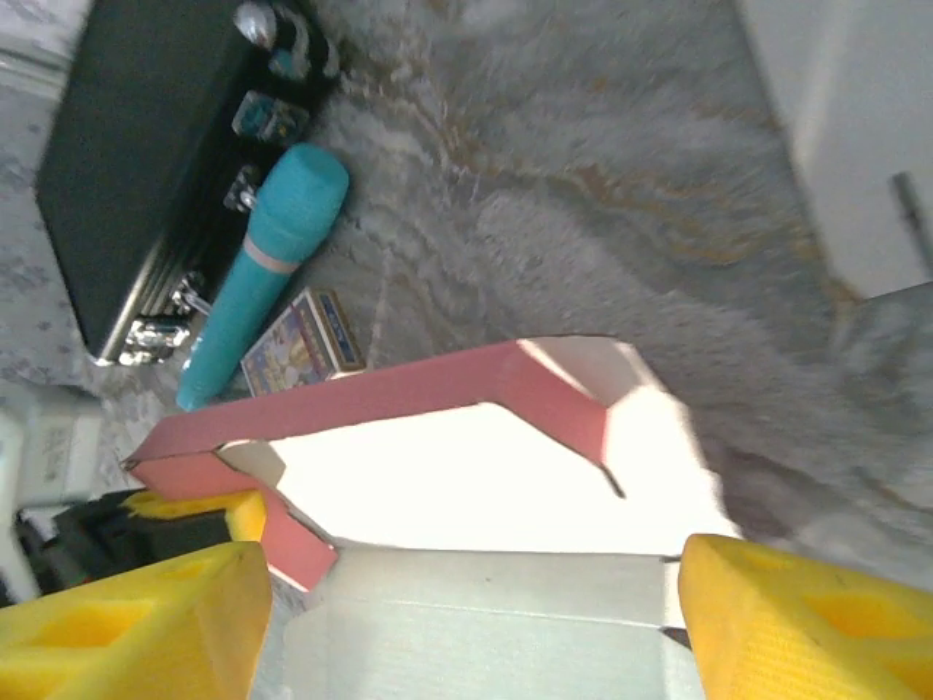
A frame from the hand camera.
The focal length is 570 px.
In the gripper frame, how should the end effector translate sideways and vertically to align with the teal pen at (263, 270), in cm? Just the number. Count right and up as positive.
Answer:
[-12.4, -3.1]
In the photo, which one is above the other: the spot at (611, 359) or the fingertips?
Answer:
the spot at (611, 359)
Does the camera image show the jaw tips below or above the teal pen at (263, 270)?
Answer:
below
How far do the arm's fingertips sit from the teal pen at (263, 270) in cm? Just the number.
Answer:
29.2
